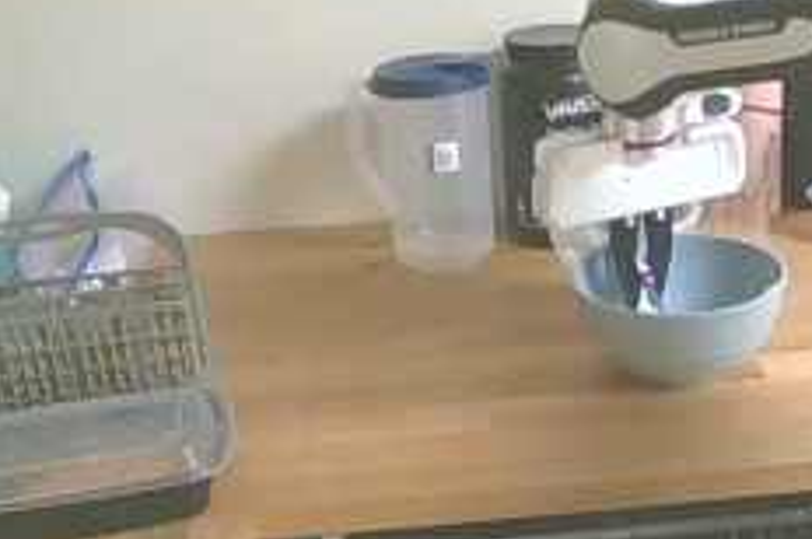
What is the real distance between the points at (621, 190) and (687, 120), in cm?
8.4
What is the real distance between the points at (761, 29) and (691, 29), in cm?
5.7
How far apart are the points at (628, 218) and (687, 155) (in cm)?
7.7
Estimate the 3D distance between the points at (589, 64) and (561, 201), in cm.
17.4
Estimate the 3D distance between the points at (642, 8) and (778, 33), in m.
0.119
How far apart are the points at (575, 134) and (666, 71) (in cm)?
19.2
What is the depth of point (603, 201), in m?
1.204
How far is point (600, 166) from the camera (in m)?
1.192
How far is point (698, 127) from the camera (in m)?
1.204
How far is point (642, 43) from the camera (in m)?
1.006
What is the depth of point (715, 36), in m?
0.966
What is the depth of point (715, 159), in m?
1.237
